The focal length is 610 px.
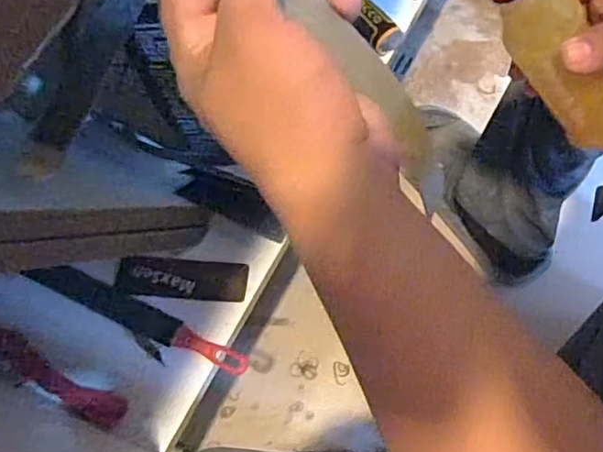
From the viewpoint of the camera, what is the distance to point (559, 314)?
28.70 inches

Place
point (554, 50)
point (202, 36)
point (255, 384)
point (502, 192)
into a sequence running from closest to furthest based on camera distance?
point (202, 36), point (554, 50), point (502, 192), point (255, 384)

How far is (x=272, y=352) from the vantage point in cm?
78.2

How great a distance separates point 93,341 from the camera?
24.91 inches

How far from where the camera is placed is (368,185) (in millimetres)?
238

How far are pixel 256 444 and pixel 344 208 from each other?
0.589 meters

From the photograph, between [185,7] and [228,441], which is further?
[228,441]

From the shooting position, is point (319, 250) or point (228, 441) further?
point (228, 441)

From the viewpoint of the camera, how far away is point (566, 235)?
76.1 cm

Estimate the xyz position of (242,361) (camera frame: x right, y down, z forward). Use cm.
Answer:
(-5.7, 13.7, 61.1)

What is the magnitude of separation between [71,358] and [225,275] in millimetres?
168

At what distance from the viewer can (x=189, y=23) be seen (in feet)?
0.867

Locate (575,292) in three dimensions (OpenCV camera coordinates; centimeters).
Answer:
(35.4, 8.6, 73.6)

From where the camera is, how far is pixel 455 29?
0.929m

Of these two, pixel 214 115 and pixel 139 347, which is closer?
pixel 214 115

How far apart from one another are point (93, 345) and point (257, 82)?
18.70 inches

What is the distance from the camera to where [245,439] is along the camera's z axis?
2.445 ft

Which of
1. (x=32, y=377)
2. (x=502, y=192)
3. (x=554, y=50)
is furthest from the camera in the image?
(x=502, y=192)

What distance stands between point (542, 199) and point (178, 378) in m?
0.441

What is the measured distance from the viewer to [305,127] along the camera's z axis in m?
0.229

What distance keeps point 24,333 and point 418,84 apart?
60.6 centimetres

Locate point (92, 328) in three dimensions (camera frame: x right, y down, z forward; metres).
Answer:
(-0.207, 0.105, 0.638)

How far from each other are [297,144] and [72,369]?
18.86 inches
